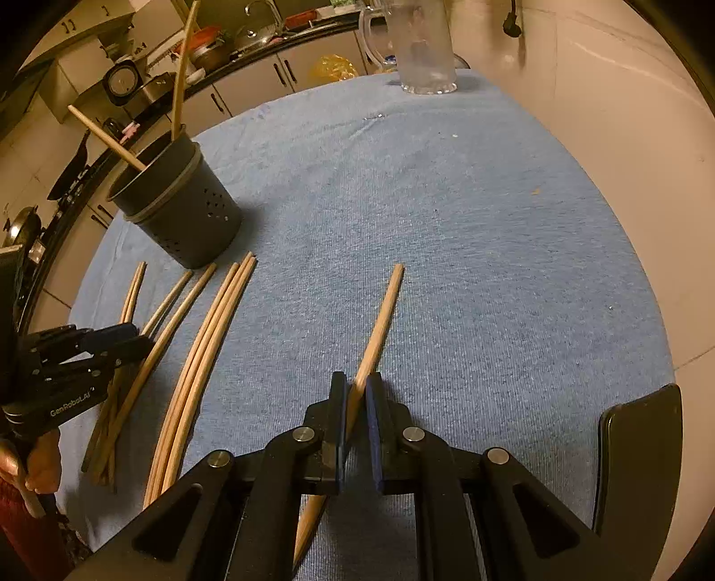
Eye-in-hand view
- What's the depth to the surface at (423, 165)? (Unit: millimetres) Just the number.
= 191
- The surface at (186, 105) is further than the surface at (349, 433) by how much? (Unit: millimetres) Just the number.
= 826
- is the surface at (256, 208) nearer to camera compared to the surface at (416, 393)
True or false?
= false
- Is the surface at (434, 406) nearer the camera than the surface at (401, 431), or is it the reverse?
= surface at (401, 431)
